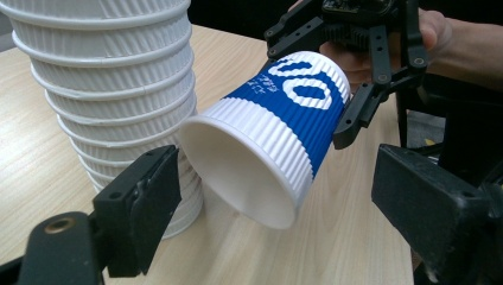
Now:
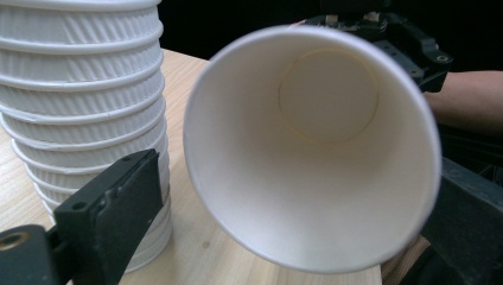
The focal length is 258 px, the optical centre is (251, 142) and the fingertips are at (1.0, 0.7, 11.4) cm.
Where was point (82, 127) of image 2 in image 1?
[120, 102]
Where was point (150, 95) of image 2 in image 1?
[181, 69]
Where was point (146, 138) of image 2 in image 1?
[179, 111]
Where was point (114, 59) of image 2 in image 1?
[147, 33]
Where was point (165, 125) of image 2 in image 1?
[195, 99]
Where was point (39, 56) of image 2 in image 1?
[78, 33]
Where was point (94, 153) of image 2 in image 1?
[132, 127]
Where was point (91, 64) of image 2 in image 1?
[126, 39]
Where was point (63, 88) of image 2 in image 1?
[101, 64]
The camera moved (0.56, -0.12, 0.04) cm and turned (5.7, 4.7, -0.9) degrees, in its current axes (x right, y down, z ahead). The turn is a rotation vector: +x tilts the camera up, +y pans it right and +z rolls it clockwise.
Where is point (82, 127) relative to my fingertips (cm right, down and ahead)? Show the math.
Same point in image 1: (120, 102)
Lens distortion: small, but the parallax is too slight for a reliable depth
Estimated depth ≈ 11.5 cm
Right of the camera = (x - centre x) * depth / focal length = (82 - 251) * 11.5 / 258 = -7.5 cm
Down from the camera = (y - centre y) * depth / focal length = (127 - 142) * 11.5 / 258 = -0.7 cm
From the fingertips = (right, down, depth) - fingertips = (-7.5, -0.7, 11.5) - (1.0, 0.7, 11.4) = (-8.5, -1.4, 0.1) cm
Between the fingers? no
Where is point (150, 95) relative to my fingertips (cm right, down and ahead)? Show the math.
Same point in image 1: (181, 69)
Lens distortion: small
Corrected for the turn = (181, 69) rotated by (-5.7, -4.7, 0.9) degrees = (161, 93)
Shift in x = 161 - 150 = 11 px
Pixels from centre = 161 - 251 = -90 px
Depth = (focal length * move right - pixels from centre * move ahead) / shift = (258 * 0.56 - (-90) * 0.04) / 11 = (144.48 - (-3.6)) / 11 = 148.08 / 11 = 13.5 cm
Right of the camera = (x - centre x) * depth / focal length = (150 - 251) * 13.5 / 258 = -5.3 cm
Down from the camera = (y - centre y) * depth / focal length = (95 - 142) * 13.5 / 258 = -2.5 cm
From the fingertips = (right, down, depth) - fingertips = (-5.3, -2.5, 13.5) - (1.0, 0.7, 11.4) = (-6.3, -3.2, 2.1) cm
Between the fingers? no
